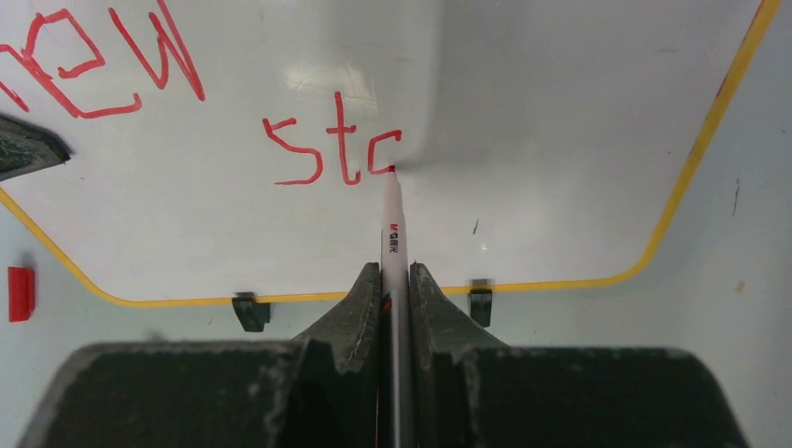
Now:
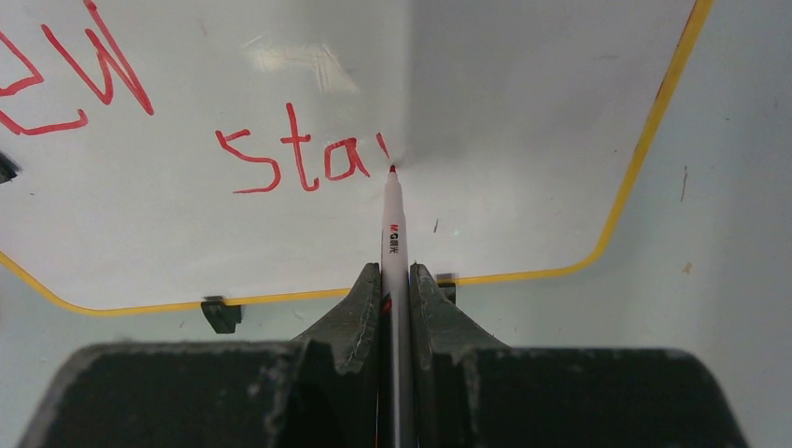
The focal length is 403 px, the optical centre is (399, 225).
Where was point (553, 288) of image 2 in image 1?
[593, 301]
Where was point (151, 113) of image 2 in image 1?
[203, 99]
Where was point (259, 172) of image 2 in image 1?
[302, 163]
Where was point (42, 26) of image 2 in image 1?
[109, 10]
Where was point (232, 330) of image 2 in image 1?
[260, 329]
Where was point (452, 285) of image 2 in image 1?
[488, 291]
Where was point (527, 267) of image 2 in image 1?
[567, 276]
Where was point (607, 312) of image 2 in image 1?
[651, 328]
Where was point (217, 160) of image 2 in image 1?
[262, 149]
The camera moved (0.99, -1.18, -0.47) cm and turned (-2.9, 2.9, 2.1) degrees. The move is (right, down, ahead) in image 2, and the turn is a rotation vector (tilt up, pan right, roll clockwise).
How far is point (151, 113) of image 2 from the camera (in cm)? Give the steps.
Match in image 1: (203, 99)
Lens distortion: small
Corrected for the turn = (203, 99) rotated by (2.9, -2.9, -2.1) degrees = (168, 80)
Parallax in y = 80 - 113 = -33 px
Pixels from centre = 80 - 225 = -145 px
Depth = (focal length × move down - pixels from centre × move ahead) / parallax = (403 × (-1.18) - (-145) × (-0.47)) / (-33) = (-475.54 - 68.15) / (-33) = -543.69 / (-33) = 16.5 cm
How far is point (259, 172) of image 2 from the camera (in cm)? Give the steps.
Match in image 1: (302, 163)
Lens distortion: small
Corrected for the turn = (302, 163) rotated by (2.9, -2.9, -2.1) degrees = (277, 145)
Parallax in y = 145 - 172 = -27 px
Pixels from centre = 145 - 225 = -80 px
Depth = (focal length × move down - pixels from centre × move ahead) / parallax = (403 × (-1.18) - (-80) × (-0.47)) / (-27) = (-475.54 - 37.6) / (-27) = -513.14 / (-27) = 19.0 cm
